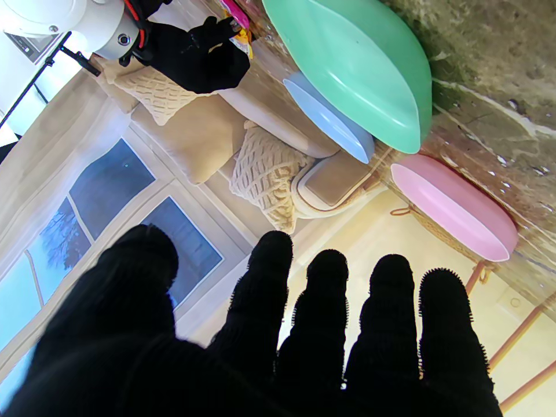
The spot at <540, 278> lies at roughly 13.0 inches from the camera.
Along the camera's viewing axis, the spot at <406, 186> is 13.6 inches out.
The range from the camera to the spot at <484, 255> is 12.6 inches.
